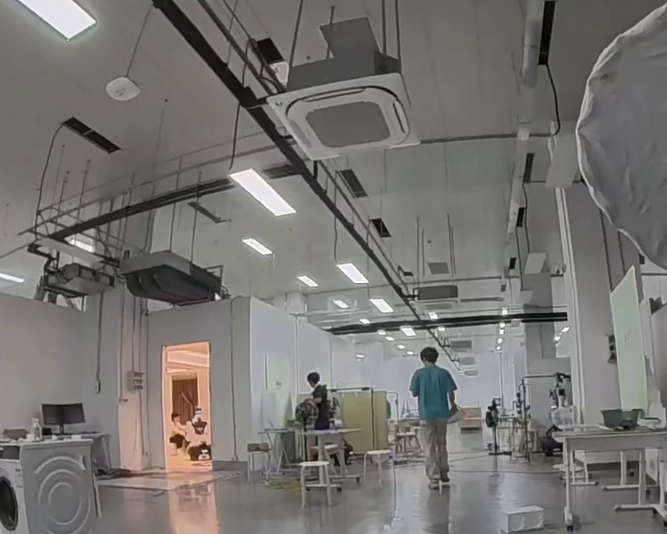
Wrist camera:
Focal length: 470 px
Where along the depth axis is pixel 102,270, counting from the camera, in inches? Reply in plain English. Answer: From the viewpoint of this photo, pixel 102,270 is 314.2 in away.
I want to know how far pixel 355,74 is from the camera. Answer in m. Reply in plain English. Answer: From the viewpoint of this photo, pixel 355,74 is 3.421 m away.
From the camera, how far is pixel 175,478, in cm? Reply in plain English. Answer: The range from the camera to pixel 175,478 is 648.6 cm.
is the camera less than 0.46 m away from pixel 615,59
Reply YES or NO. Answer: NO
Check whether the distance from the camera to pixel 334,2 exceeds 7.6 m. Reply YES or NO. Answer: NO
